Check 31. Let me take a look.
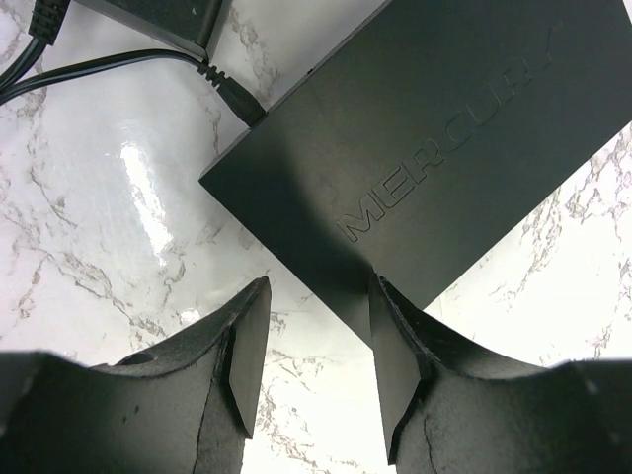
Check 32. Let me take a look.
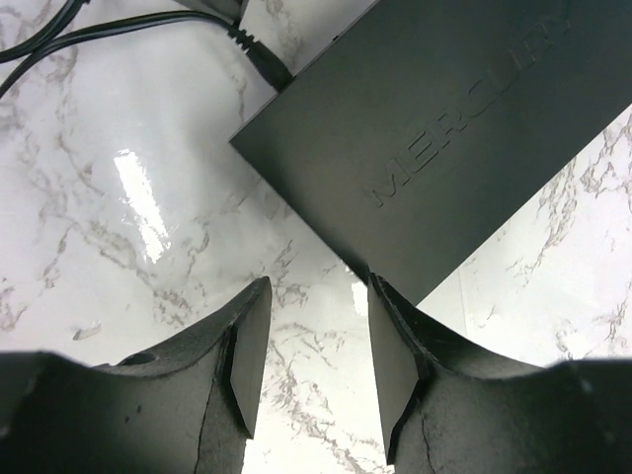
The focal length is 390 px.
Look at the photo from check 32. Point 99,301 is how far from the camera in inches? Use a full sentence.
Along the camera's viewing axis, point 99,301 is 6 inches out.
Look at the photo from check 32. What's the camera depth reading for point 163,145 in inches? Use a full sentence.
The camera depth at point 163,145 is 6 inches.
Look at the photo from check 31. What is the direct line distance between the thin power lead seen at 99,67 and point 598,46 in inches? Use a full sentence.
The actual distance between the thin power lead seen at 99,67 and point 598,46 is close to 7 inches.
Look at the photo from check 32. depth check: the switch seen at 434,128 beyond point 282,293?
nope
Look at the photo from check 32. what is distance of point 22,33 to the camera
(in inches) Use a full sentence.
From where the picture was taken, point 22,33 is about 5 inches away.
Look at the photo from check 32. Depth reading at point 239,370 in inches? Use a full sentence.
In camera coordinates, point 239,370 has a depth of 4 inches.
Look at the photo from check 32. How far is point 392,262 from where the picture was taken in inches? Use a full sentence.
The distance from the camera to point 392,262 is 6 inches.
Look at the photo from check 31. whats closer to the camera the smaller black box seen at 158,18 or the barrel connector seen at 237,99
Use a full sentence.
In the comparison between the smaller black box seen at 158,18 and the barrel connector seen at 237,99, the closer to the camera is the smaller black box.
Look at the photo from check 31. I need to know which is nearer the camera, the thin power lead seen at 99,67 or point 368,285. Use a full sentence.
Of the thin power lead seen at 99,67 and point 368,285, the lower depth value goes to the thin power lead seen at 99,67.
